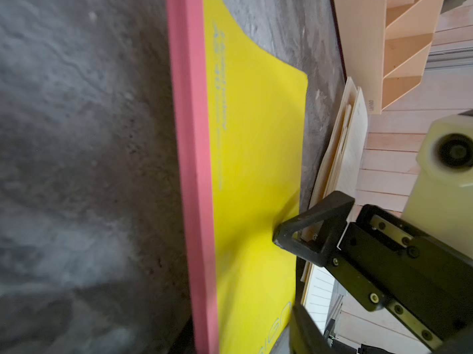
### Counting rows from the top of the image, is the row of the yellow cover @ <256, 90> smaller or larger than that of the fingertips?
smaller

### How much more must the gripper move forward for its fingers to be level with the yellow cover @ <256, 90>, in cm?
5.5

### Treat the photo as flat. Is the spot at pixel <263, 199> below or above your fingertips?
above

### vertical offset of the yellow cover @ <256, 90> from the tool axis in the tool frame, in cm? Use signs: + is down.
-7.9

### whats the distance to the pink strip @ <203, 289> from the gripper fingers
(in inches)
1.4

